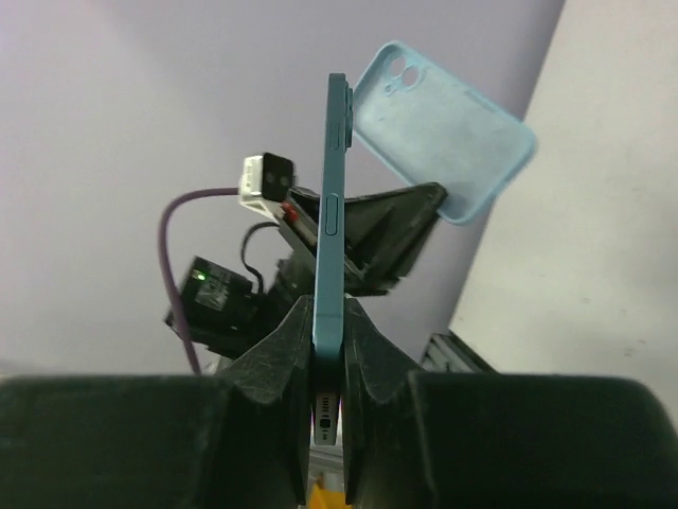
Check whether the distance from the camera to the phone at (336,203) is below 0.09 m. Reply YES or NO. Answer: NO
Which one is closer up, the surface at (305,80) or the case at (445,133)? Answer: case at (445,133)
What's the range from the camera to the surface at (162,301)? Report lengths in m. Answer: 0.736
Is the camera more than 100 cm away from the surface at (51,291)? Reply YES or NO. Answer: NO
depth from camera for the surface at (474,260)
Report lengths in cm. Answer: 81.1
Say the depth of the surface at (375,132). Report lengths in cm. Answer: 32.0
